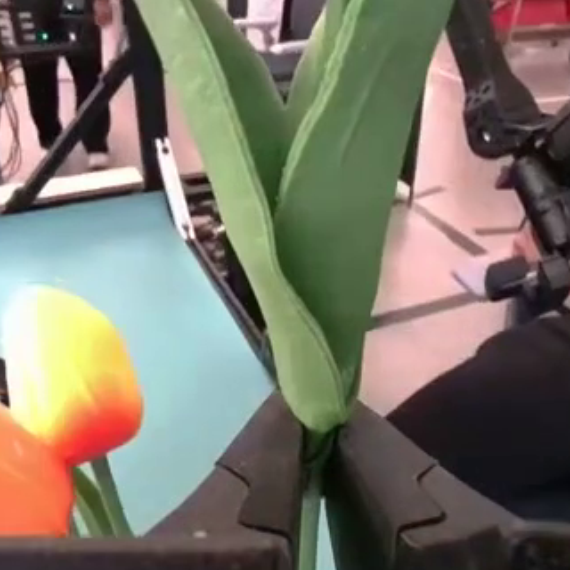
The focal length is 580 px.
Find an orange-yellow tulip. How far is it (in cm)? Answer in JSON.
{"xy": [70, 376], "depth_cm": 13.5}
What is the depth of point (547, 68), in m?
4.414
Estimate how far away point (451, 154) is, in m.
3.421
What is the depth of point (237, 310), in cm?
68.1
